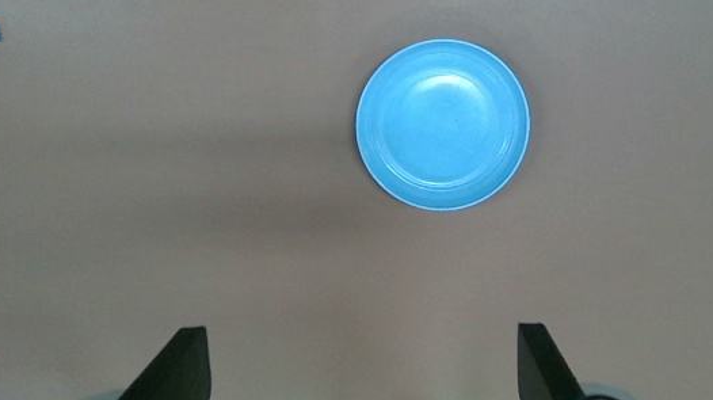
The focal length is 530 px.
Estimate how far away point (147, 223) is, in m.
0.66
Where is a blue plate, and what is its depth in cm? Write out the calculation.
Location: (443, 113)
Edges: (357, 124), (529, 124)
Span in pixels = 529 − 357 = 172 px
True span ≈ 19.7 cm
Distance from the camera = focal length × true span / span in pixels = 530 × 19.7 / 172 = 60.7 cm
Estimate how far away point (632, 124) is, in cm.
61.6
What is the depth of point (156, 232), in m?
0.66
